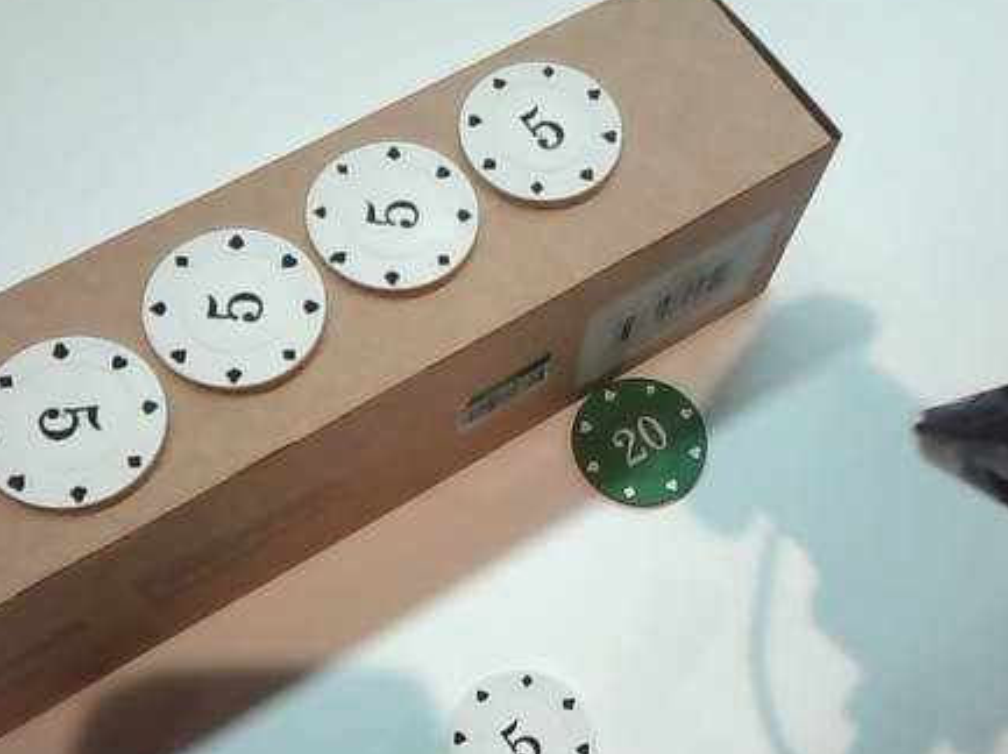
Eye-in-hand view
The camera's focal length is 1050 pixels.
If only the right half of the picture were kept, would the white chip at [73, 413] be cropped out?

Yes

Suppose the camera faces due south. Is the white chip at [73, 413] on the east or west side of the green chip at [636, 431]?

East

